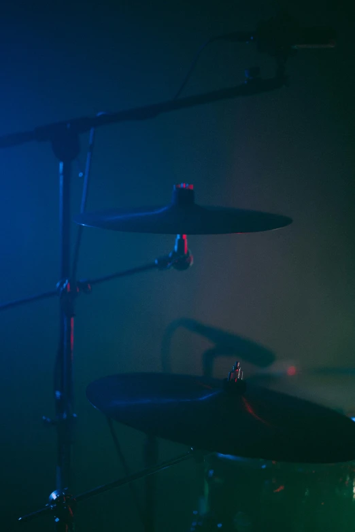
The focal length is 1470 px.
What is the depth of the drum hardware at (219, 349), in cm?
341.3
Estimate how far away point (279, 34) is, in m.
2.565
